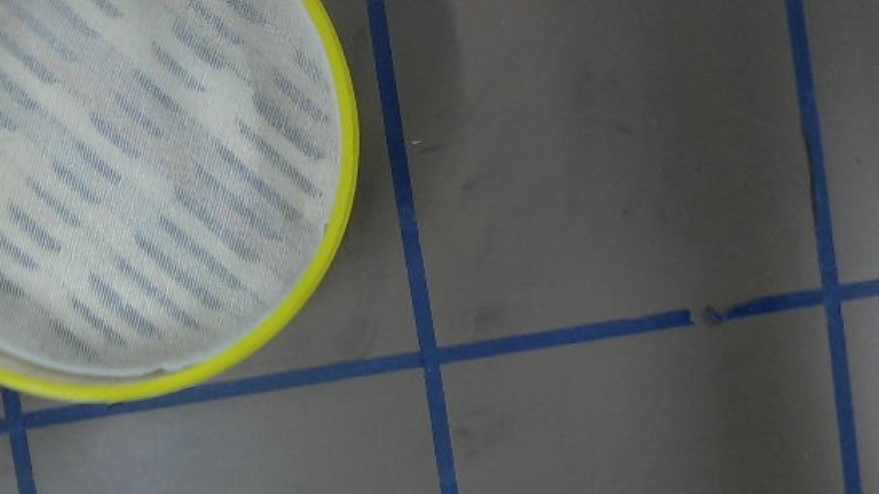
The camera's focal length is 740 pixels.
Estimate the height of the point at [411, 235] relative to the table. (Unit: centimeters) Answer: It's 0.0 cm up.
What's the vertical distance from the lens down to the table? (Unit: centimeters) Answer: The camera is at 43.0 cm.
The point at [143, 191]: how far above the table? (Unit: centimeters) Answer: It's 9.0 cm up.
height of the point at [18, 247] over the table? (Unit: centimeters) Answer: Its height is 9.2 cm.
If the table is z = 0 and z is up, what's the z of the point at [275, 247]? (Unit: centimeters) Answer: Its height is 8.9 cm.
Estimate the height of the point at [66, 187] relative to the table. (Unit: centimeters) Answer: Its height is 9.0 cm.
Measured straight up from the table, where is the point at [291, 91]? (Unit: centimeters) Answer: It's 9.0 cm up.
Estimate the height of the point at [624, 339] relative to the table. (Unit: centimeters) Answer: Its height is 0.0 cm.
